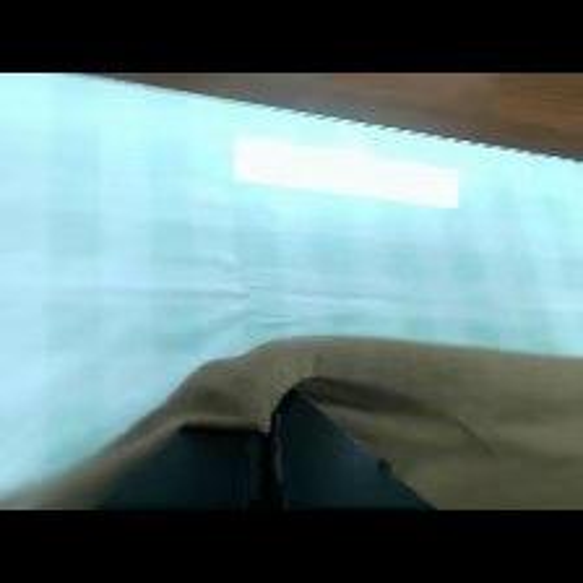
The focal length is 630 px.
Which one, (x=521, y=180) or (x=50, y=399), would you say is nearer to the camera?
(x=50, y=399)

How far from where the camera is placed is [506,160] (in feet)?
2.367

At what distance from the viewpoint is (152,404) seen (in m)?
0.459

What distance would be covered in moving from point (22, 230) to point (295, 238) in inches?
9.02

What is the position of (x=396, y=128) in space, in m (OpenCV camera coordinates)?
(0.134, -0.185, 0.669)

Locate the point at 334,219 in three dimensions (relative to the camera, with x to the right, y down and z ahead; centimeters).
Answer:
(5.9, -7.7, 58.9)

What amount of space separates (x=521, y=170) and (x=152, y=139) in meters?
0.435

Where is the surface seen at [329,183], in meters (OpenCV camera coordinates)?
(0.056, -0.114, 0.602)

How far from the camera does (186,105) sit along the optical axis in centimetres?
56.9

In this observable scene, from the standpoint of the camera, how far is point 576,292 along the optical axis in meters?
0.687

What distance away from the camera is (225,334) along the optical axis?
50.3 centimetres

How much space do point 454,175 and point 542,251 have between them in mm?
130

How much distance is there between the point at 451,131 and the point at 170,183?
1.134ft

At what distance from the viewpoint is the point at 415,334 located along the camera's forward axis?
579mm

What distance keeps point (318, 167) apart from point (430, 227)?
0.432ft

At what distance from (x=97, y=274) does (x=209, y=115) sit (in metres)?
0.194

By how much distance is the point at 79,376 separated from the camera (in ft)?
1.460

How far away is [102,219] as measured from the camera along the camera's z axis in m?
0.496

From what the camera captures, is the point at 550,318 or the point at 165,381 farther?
the point at 550,318

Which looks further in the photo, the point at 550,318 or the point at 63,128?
the point at 550,318

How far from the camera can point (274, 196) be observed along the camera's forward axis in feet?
1.873
